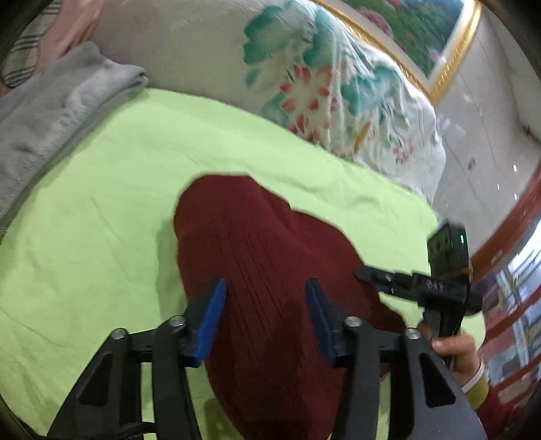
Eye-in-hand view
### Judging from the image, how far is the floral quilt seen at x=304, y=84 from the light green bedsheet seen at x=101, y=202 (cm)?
The Euclidean distance from the floral quilt seen at x=304, y=84 to the light green bedsheet seen at x=101, y=202 measures 50.1 cm.

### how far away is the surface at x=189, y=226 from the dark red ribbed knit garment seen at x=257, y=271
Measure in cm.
A straight line from the dark red ribbed knit garment seen at x=257, y=271 to the surface at x=189, y=226 would be 7.9 cm long.

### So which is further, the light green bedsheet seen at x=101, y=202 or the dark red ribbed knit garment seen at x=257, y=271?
From the camera's viewpoint, the farther of the light green bedsheet seen at x=101, y=202 and the dark red ribbed knit garment seen at x=257, y=271 is the light green bedsheet.

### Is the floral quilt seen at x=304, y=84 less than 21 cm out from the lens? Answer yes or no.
No.

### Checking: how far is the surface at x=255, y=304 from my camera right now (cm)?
The distance from the camera to the surface at x=255, y=304 is 12.8 cm.

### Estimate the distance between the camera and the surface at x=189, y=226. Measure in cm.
The camera sees the surface at x=189, y=226 at a depth of 18.1 cm.

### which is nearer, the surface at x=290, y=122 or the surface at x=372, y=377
From the camera's viewpoint, the closer of the surface at x=290, y=122 and the surface at x=372, y=377 is the surface at x=372, y=377.

